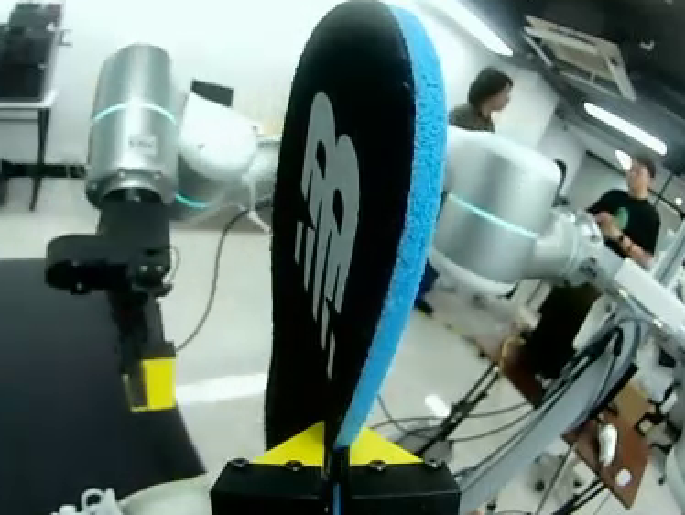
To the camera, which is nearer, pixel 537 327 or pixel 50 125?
pixel 537 327

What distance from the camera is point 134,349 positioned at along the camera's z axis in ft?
0.815

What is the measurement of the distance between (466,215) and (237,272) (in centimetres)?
218.1

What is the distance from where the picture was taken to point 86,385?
1.696 feet

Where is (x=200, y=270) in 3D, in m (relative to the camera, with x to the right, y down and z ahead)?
(-0.879, 0.074, 2.288)

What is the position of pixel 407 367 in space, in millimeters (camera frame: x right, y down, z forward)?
(384, 647, 2200)

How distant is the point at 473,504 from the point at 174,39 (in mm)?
3165

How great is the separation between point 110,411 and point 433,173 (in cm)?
63.4

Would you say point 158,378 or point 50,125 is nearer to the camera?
point 158,378

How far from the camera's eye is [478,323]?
298.1 cm

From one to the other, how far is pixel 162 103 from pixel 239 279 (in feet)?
6.885

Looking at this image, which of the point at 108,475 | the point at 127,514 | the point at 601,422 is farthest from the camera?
the point at 601,422

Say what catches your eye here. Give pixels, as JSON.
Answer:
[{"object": "insole", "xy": [343, 202]}]

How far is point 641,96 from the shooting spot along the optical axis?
2846 mm

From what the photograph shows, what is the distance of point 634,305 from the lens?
21.28 inches

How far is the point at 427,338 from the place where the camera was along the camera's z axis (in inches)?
101.29

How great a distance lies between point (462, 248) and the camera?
417mm

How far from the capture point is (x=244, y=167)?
412 mm
